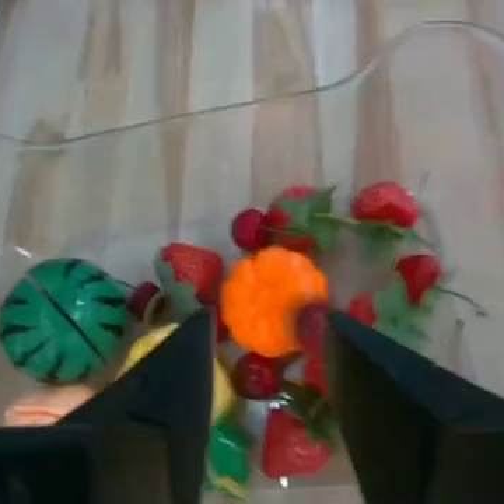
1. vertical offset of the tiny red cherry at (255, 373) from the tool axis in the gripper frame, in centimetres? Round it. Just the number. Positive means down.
7
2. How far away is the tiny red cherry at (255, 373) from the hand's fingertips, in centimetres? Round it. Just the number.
11
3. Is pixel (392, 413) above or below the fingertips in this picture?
below
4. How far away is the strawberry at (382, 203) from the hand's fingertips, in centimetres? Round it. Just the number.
13
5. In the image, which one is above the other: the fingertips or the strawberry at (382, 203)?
the strawberry at (382, 203)
